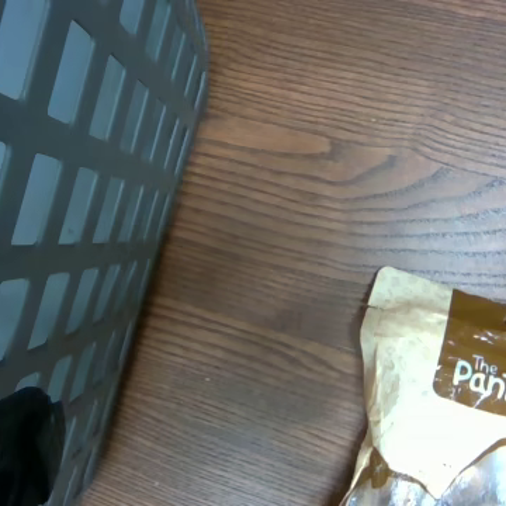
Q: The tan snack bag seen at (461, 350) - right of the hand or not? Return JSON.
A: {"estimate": true}
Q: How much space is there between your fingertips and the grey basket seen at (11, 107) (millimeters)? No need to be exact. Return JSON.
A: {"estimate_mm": 97}
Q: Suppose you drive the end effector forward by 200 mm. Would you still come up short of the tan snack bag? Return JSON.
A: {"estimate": false}
